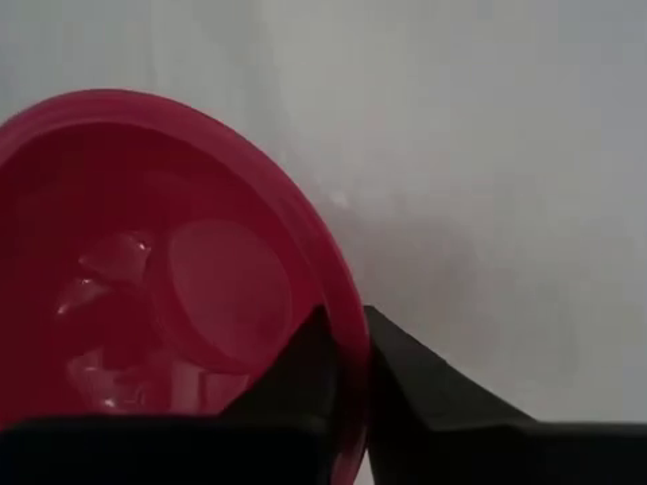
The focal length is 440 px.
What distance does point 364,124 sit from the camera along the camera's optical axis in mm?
166

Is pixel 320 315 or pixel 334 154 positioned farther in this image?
pixel 334 154

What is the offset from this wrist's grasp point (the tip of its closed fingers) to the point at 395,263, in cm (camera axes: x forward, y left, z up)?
(5.5, -2.2, 1.1)

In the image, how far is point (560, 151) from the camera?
0.153 m

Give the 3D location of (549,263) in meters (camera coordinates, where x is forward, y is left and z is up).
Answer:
(0.154, -0.078, -0.007)

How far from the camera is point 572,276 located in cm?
15.3

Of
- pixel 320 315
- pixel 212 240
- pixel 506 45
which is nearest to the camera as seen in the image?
pixel 320 315

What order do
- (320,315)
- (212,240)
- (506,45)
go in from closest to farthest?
(320,315), (212,240), (506,45)

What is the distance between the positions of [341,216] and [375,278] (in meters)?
0.027

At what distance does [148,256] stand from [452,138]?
113 millimetres

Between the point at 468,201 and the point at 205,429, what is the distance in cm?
14.2

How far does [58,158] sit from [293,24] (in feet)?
0.343

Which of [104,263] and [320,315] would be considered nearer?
[320,315]

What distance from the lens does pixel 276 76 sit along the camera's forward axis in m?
0.173

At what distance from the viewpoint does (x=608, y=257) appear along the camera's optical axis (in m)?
0.150

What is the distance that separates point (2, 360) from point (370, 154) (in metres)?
0.138

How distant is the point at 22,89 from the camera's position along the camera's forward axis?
197mm

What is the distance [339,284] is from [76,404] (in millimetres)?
98

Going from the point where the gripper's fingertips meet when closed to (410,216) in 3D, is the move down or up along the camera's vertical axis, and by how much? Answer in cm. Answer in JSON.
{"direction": "up", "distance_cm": 2.9}

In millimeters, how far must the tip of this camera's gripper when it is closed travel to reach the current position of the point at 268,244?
34

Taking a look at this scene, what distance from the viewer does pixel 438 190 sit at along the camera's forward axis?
0.161m

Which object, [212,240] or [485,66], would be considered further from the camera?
[485,66]

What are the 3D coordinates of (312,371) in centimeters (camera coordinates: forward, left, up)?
(6.9, 0.2, -2.0)

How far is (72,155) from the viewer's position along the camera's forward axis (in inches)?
4.45

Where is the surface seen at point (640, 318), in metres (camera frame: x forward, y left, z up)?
(0.149, -0.105, -0.025)

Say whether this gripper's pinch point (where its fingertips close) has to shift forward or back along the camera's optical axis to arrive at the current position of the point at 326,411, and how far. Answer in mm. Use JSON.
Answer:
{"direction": "back", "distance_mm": 52}

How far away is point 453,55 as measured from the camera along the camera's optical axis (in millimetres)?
160
